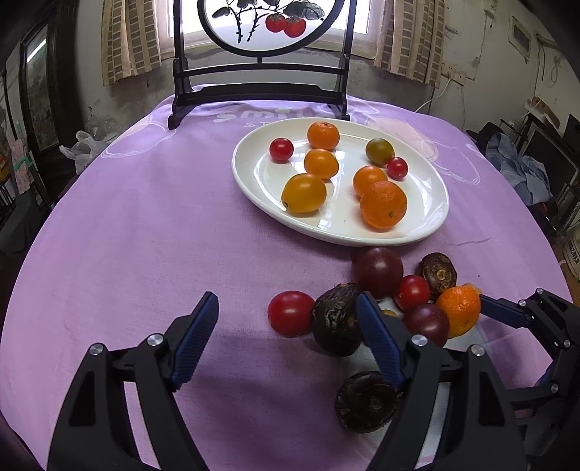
the spot at pixel (301, 123) observed depth: 306mm.
closer: the spot at pixel (248, 181) or the spot at pixel (429, 254): The spot at pixel (429, 254).
the spot at pixel (391, 110) depth (from camera): 458mm.
the spot at pixel (330, 165) depth from viewpoint: 230mm.
the spot at pixel (311, 337) z distance from camera: 143mm.
depth at the spot at pixel (260, 318): 150mm.
the spot at pixel (391, 110) → the spot at pixel (248, 181) length: 475mm.
